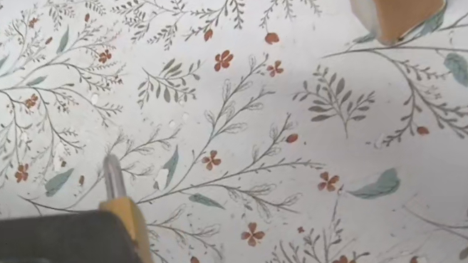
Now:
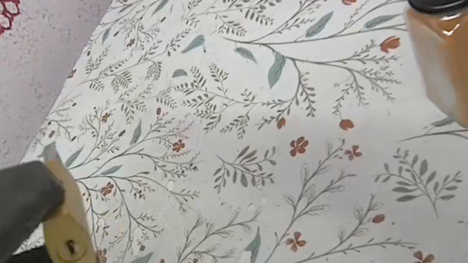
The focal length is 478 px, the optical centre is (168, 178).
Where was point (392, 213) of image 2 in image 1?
[305, 133]
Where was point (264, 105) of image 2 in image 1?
[193, 15]
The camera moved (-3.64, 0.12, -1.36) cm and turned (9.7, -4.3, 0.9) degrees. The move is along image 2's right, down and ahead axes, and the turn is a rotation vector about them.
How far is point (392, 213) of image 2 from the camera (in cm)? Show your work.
In image 1: (305, 133)
Lens distortion: small
Corrected for the turn = (305, 133) rotated by (-9.7, 4.3, -0.9) degrees = (344, 212)
Shift in x = 344 - 392 = -48 px
Pixels from centre = 344 - 168 = 176 px
Depth = (focal length × move right - pixels from centre × move ahead) / shift = (478 × (-3.64) - 176 × (-1.36)) / (-48) = (-1739.92 - (-239.36)) / (-48) = -1500.56 / (-48) = 31.3 cm
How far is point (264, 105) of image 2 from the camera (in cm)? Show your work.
In image 1: (193, 15)
Lens distortion: small, but non-square pixels can throw off triangulation
Depth ≈ 43.0 cm
